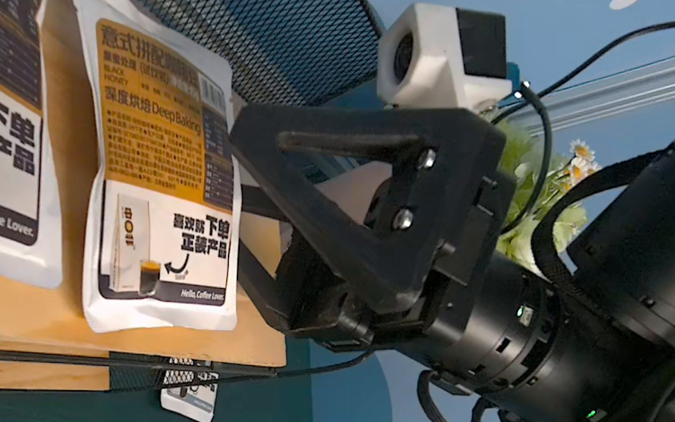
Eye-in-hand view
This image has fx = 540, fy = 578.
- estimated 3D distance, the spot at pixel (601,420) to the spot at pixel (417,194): 12.7 centimetres
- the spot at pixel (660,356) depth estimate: 24.0 centimetres
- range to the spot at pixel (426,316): 19.6 centimetres
